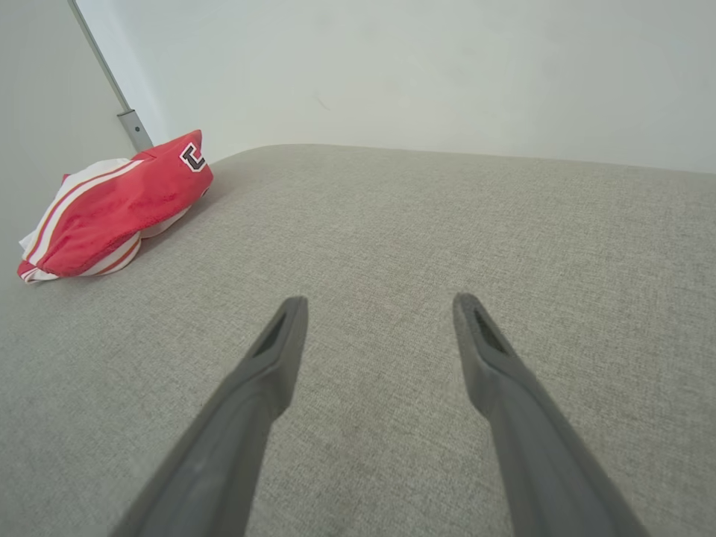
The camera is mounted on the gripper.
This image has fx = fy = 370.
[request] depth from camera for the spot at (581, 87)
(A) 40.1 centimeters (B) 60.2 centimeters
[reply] A
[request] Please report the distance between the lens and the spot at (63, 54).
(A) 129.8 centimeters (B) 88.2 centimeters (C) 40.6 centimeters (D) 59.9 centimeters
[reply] B
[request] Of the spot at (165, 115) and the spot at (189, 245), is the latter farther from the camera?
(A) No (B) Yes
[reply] A
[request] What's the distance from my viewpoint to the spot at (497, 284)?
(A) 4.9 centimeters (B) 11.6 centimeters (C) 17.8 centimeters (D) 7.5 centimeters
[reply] C
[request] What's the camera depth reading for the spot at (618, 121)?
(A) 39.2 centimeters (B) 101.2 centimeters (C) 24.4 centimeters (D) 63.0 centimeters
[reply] A
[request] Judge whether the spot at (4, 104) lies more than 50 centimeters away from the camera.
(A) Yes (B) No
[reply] A
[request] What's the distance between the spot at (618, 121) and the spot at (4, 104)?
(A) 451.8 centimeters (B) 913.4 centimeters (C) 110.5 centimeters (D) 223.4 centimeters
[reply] C
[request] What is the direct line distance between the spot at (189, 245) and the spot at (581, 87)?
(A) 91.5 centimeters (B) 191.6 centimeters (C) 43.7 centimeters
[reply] C
